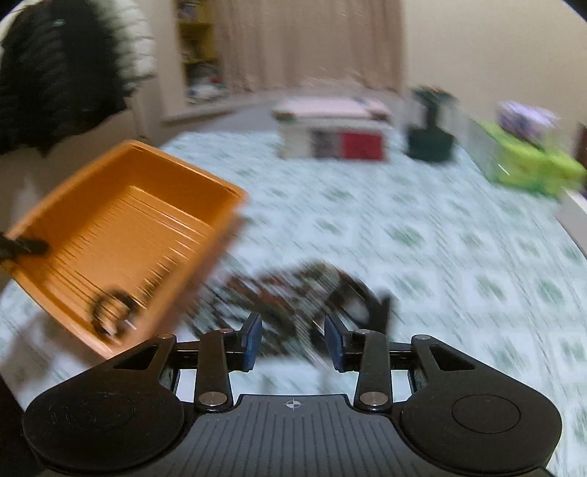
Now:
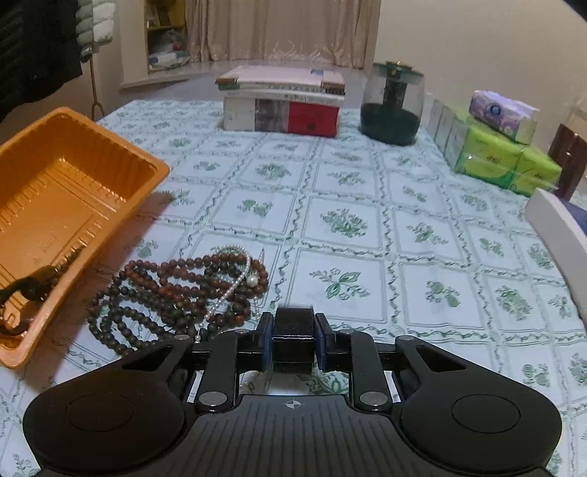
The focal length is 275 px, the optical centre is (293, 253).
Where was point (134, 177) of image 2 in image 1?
[215, 202]
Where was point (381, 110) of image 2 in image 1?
[425, 135]
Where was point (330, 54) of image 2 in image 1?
[361, 77]
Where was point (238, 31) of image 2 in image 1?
[271, 61]
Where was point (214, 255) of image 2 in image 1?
[302, 266]
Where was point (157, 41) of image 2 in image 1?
[194, 74]
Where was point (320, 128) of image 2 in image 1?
[371, 154]
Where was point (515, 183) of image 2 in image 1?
[544, 186]
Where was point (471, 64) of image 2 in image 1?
[495, 74]
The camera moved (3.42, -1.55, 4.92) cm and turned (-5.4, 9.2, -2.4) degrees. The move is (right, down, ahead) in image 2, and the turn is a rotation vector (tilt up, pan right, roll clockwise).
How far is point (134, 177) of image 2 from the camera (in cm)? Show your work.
Match in image 1: (215, 202)
Lens distortion: too large to triangulate
Depth by eye ≈ 28.1 cm
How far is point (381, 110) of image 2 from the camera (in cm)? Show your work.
Match in image 1: (425, 135)
Lens distortion: too large to triangulate
Depth by eye ≈ 45.8 cm
